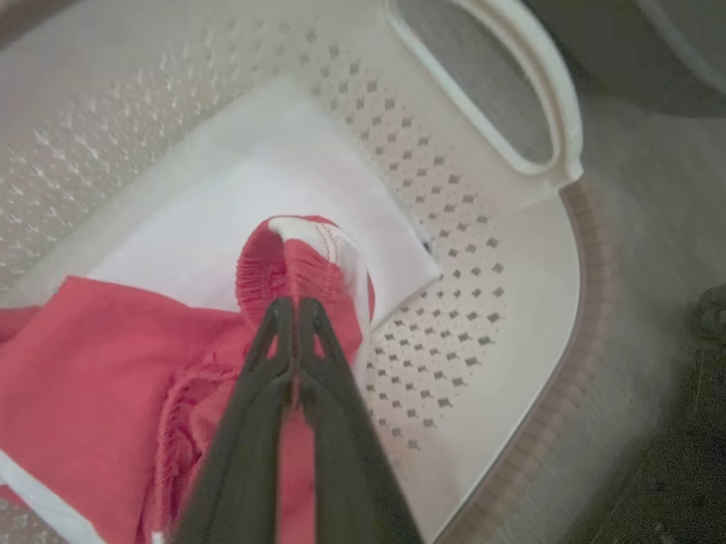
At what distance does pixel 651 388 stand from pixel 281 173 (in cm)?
40.7

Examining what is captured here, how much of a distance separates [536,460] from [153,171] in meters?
0.229

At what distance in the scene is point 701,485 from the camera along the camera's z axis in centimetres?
29.7

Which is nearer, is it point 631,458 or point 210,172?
point 210,172

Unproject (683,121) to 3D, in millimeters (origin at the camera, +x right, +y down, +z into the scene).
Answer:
(347, -165, 449)

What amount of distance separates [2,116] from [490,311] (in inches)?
9.23

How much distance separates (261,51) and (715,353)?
45.0cm

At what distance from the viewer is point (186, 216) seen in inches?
8.58

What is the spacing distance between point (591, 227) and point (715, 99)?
203 millimetres

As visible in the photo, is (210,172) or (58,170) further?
(210,172)

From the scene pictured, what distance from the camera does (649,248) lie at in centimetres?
41.8

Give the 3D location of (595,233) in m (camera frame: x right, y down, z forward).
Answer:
(0.098, -0.017, 0.177)

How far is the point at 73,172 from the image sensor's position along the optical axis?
0.161 meters

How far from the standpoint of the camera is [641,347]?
40.4cm

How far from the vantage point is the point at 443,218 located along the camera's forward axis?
242 mm

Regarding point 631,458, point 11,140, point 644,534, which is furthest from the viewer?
point 631,458

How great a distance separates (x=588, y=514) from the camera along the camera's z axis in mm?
341

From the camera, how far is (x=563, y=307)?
7.24 inches

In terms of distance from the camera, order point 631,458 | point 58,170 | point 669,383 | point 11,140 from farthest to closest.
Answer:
1. point 669,383
2. point 631,458
3. point 58,170
4. point 11,140

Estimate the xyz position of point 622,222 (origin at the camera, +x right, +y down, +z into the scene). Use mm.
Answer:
(254, -49, 410)

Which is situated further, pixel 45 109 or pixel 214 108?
pixel 214 108

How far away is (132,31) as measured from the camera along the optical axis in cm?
13.6

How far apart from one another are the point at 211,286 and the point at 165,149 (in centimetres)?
8.3
